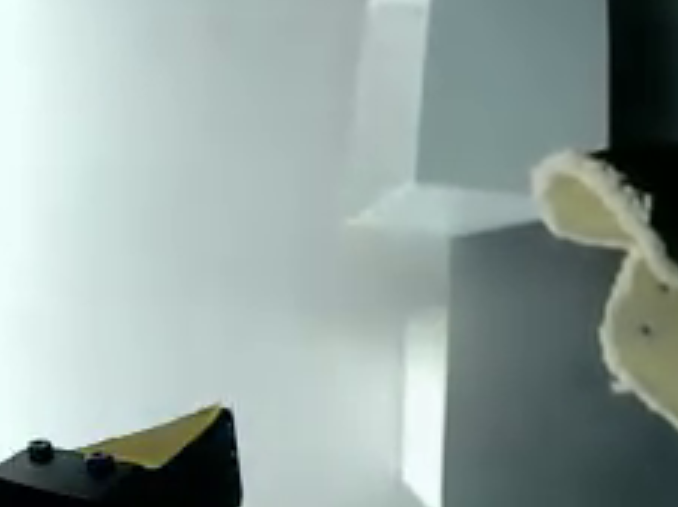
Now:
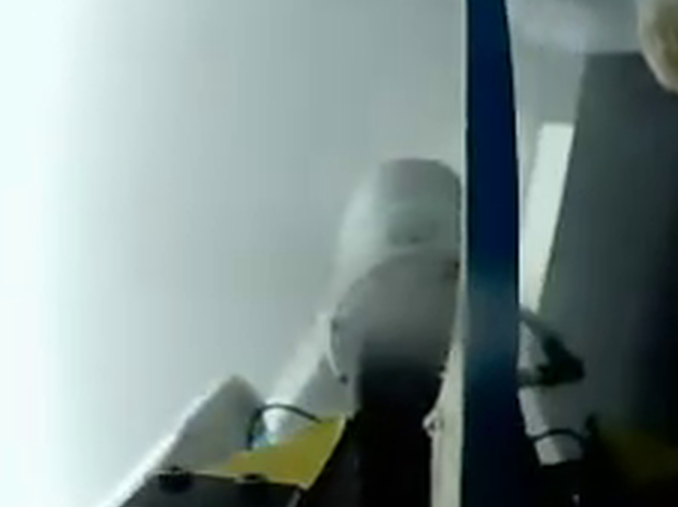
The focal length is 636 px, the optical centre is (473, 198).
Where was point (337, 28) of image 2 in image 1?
[203, 235]
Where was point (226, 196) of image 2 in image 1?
[107, 405]
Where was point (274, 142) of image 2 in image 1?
[150, 350]
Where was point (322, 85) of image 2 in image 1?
[193, 292]
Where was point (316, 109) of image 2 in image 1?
[189, 316]
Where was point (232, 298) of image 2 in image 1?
out of view
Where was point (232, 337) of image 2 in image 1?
out of view
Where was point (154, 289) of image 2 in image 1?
hidden
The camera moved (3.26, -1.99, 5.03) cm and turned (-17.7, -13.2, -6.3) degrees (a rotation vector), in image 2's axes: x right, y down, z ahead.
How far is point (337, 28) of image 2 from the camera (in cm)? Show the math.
Same point in image 1: (203, 235)
Lens distortion: too large to triangulate
Estimated depth ~ 152.1 cm
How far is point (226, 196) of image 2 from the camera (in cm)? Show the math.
Same point in image 1: (107, 405)
Lens distortion: too large to triangulate
Estimated depth ~ 154.9 cm
